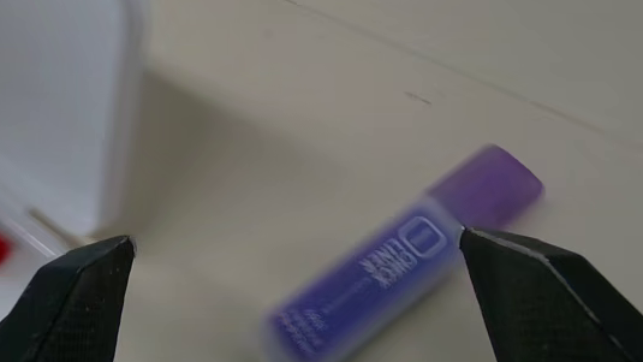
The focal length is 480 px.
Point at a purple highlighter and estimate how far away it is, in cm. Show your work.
Location: (393, 271)
Edges: (372, 237), (421, 298)
Span in the image = √((421 - 372)² + (298 - 237)²) = 78 px
Real span ≈ 2.5 cm
Depth = focal length · real span / span in the image = 480 · 2.5 / 78 = 15.4 cm
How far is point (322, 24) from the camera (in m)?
0.23
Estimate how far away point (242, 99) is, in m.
0.20
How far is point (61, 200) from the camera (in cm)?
18.1
